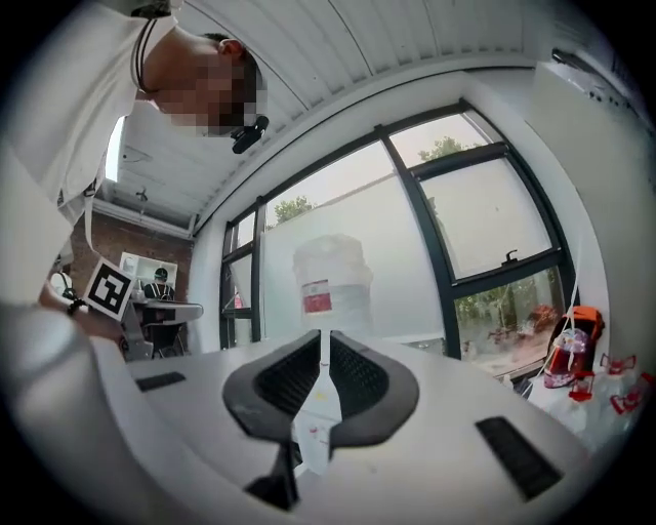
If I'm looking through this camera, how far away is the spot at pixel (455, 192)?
Its depth is about 0.81 metres.
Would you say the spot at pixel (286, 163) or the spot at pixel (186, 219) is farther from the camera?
The spot at pixel (186, 219) is the farther one.
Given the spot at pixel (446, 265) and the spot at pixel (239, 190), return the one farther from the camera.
The spot at pixel (239, 190), I'd say.
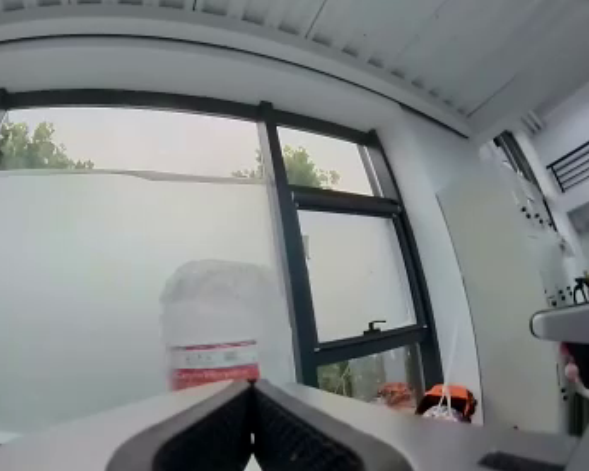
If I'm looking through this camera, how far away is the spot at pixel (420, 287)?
Its depth is about 1.57 metres.
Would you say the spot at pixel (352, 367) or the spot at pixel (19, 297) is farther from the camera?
The spot at pixel (352, 367) is the farther one.
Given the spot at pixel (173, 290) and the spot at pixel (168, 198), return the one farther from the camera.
The spot at pixel (168, 198), I'd say.
